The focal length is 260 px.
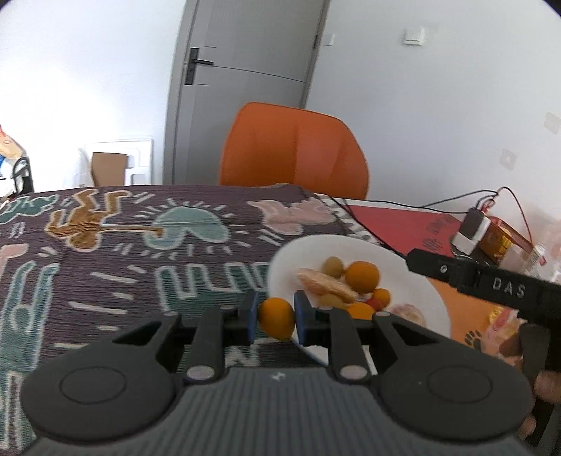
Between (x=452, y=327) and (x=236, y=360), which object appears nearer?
(x=236, y=360)

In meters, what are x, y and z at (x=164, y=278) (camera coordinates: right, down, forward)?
(-0.119, 0.046, 0.253)

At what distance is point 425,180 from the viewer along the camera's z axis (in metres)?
0.84

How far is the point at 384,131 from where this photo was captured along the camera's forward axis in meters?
1.02

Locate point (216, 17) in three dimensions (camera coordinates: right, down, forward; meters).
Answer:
(-0.357, -1.266, 1.098)

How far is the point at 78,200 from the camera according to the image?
1.104 ft

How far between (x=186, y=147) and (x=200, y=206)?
4.253 ft

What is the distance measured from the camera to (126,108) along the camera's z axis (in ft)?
4.01

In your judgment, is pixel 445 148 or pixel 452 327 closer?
pixel 452 327

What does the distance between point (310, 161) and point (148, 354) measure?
0.78 meters

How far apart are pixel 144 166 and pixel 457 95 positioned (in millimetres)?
1651

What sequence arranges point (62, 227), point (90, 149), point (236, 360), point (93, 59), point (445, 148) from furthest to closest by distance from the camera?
point (90, 149) → point (93, 59) → point (445, 148) → point (62, 227) → point (236, 360)

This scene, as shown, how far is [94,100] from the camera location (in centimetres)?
110.5

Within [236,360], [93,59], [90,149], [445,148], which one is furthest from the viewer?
[90,149]

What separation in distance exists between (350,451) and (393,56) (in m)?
1.29

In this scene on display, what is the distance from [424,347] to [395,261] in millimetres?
274

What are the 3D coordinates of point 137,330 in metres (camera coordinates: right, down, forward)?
(-0.049, 0.033, 0.078)

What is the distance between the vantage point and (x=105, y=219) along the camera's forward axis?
30.9cm

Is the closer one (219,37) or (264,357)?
(264,357)

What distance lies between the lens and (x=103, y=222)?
0.995 feet

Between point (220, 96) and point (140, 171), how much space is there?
2.215 feet

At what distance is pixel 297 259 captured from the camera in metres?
0.29

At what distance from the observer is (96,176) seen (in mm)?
1297
